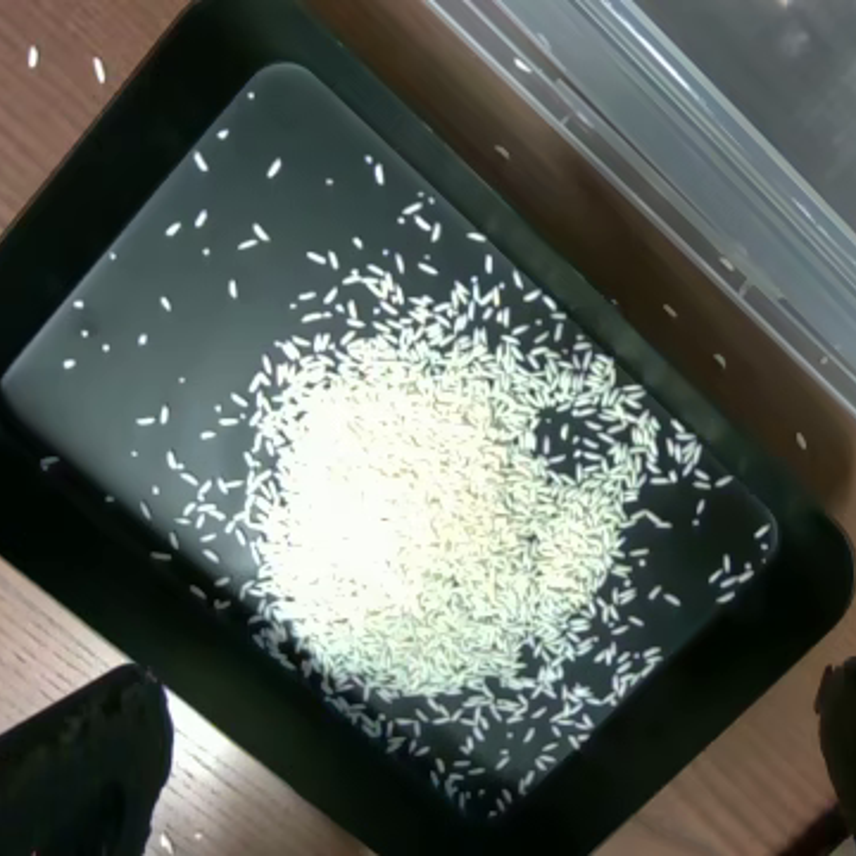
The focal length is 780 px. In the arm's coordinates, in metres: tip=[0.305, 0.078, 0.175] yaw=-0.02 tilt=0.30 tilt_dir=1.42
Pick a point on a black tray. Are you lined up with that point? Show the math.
Black tray: at (63, 538)
Going straight down, the gripper lands at: (463, 444)
Error right in the picture ≈ -0.141 m
Error up in the picture ≈ -0.034 m
Picture right, in the arm's axes = (cos(yaw), sin(yaw)) = (cos(-0.02), sin(-0.02)) = (1.000, -0.020)
Picture up, in the arm's axes = (-sin(yaw), cos(yaw)) = (0.020, 1.000)
Move = error right × picture right + error up × picture up = -0.141 × (1.000, -0.020) + (-0.034) × (0.020, 1.000) = (-0.142, -0.031) m
New position = tip + move = (0.305, 0.078) + (-0.142, -0.031) = (0.163, 0.047) m
Length of the move = √((-0.142)² + (-0.031)²) = 0.145 m
Lined up (within 0.02 m)? 0.145 ≥ 0.02, so no
